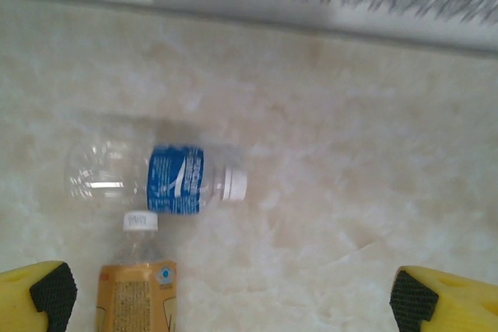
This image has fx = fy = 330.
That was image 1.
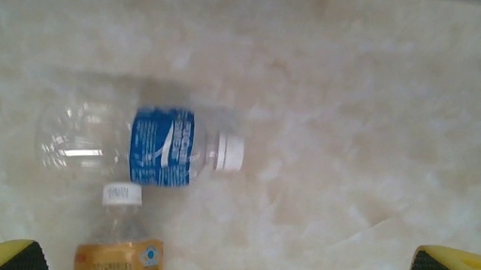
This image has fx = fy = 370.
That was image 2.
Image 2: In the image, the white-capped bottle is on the left.
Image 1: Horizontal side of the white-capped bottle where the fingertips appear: right
